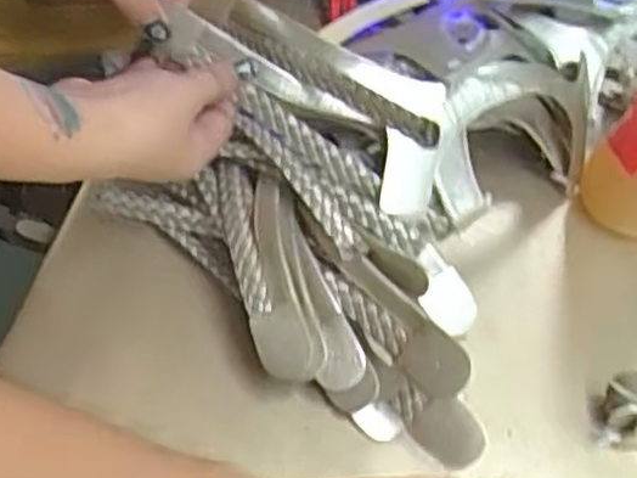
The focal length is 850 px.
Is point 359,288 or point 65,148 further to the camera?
point 359,288

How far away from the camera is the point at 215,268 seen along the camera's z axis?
46.3cm

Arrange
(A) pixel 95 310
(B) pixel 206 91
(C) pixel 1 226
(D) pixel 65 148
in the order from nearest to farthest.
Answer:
(D) pixel 65 148 < (B) pixel 206 91 < (A) pixel 95 310 < (C) pixel 1 226

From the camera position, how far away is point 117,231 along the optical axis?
1.550 feet

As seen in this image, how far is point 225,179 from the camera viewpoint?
0.46m

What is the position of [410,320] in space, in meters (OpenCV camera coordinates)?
(0.044, 0.039, 0.409)

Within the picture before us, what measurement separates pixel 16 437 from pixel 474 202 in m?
0.26

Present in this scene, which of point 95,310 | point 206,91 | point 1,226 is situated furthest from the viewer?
point 1,226

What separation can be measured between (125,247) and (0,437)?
0.18 metres

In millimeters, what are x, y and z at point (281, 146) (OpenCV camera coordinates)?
(-20, -49, 446)

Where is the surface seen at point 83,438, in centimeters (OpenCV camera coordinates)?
(-8.3, 7.0, 30.4)

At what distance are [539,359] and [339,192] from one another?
143 millimetres

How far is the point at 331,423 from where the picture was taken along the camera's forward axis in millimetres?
420

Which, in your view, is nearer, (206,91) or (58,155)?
(58,155)

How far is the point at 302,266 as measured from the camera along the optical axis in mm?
433

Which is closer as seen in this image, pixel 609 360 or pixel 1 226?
pixel 609 360

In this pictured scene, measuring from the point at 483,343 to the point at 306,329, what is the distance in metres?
0.11

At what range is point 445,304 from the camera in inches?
17.97

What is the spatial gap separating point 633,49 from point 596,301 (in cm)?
27.2

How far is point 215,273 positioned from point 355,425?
0.366 ft

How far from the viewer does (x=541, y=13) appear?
584 mm

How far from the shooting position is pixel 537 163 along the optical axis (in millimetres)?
566

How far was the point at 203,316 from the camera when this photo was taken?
0.45m
